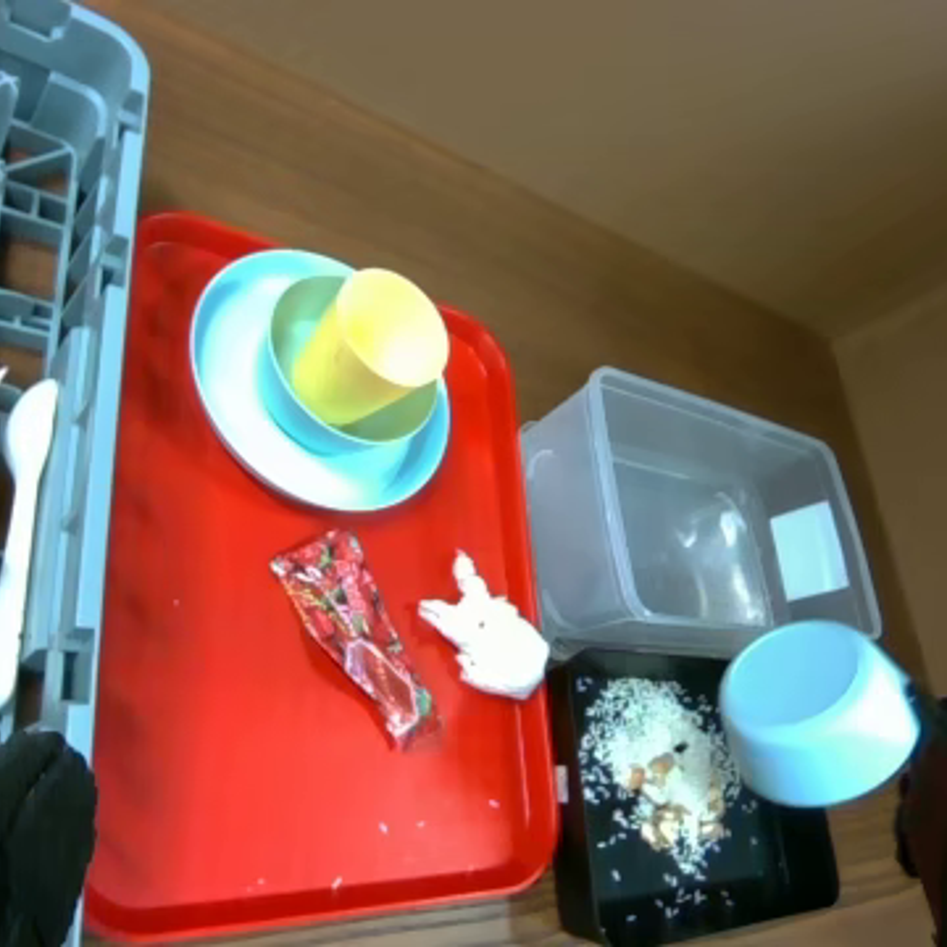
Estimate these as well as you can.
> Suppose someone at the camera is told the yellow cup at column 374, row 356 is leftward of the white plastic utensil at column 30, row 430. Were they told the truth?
No
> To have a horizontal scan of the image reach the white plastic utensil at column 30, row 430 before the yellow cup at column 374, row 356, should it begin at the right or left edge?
Left
